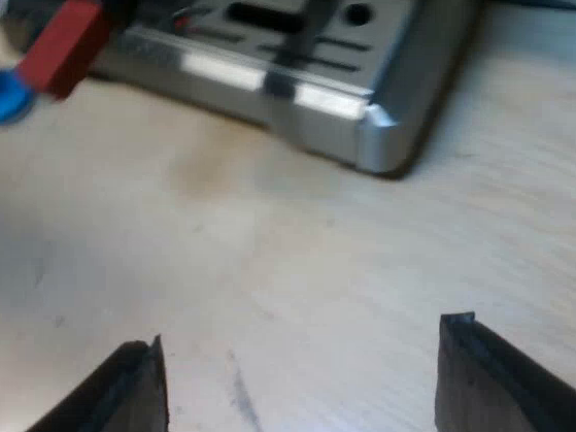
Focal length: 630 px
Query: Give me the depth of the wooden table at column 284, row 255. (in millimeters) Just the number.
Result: 386
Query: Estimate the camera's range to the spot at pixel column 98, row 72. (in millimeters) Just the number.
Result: 486
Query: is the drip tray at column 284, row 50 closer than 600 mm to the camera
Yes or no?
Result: yes
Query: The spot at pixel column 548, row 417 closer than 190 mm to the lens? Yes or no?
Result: yes
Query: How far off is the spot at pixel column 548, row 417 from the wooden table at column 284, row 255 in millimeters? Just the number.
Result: 309
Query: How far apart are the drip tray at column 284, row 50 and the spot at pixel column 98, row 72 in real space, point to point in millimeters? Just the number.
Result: 174
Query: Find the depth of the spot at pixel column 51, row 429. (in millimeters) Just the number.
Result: 81
